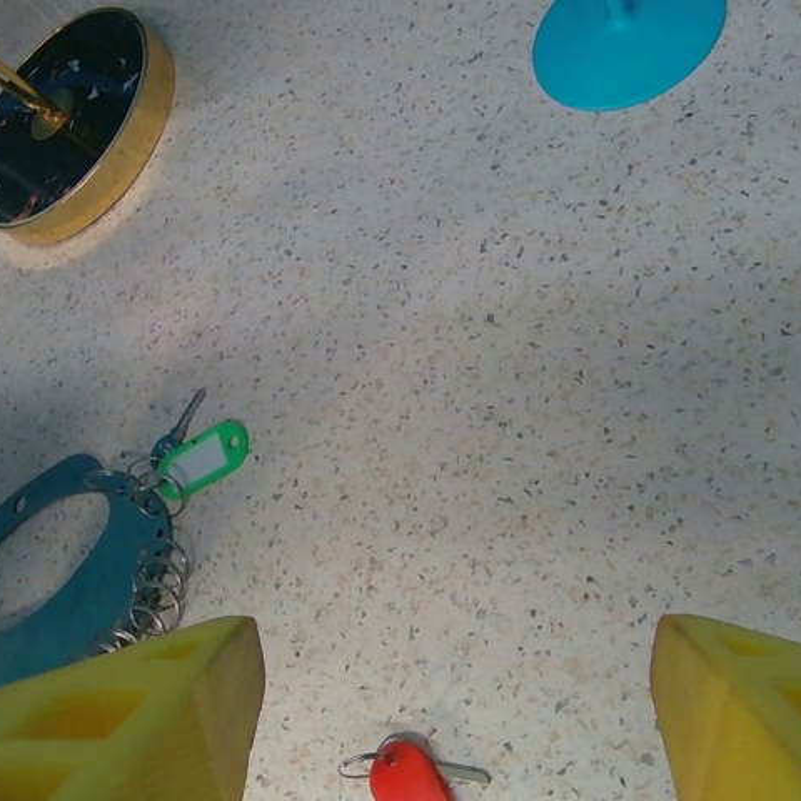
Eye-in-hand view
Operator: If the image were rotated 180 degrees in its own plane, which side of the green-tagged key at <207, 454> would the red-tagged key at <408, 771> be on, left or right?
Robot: left
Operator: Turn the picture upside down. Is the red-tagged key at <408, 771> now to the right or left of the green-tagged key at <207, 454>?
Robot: left
